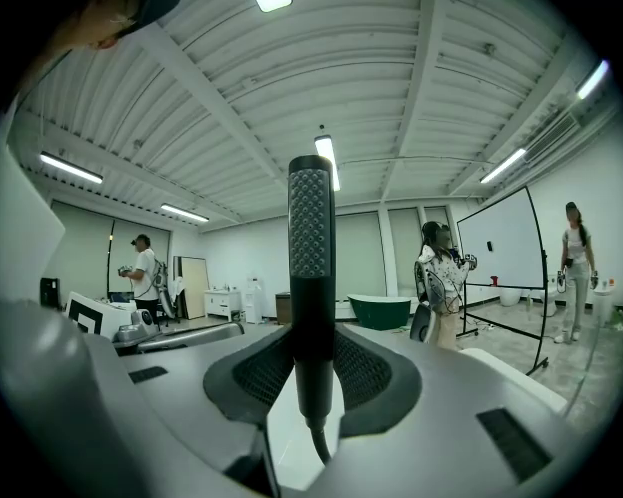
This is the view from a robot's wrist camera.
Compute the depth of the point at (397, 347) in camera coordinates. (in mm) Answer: 63
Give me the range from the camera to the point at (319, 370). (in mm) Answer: 98
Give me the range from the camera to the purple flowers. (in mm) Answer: purple flowers not found
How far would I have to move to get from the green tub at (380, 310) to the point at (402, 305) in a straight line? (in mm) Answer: 709
